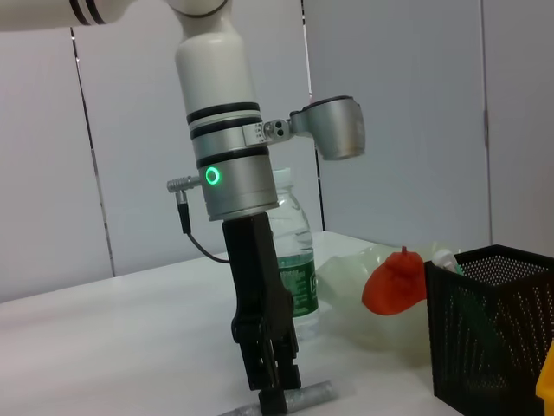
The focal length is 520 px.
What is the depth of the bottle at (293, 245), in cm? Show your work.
True size ≈ 17.9 cm
Opposite edges: (278, 170), (312, 337)
Size in pixels = √((312 - 278)² + (337 - 170)²) = 170 px
Distance = focal length × true size / size in pixels = 520 × 17.9 / 170 = 54.8 cm
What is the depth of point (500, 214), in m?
0.67
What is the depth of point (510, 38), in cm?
60.9
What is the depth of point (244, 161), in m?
0.37
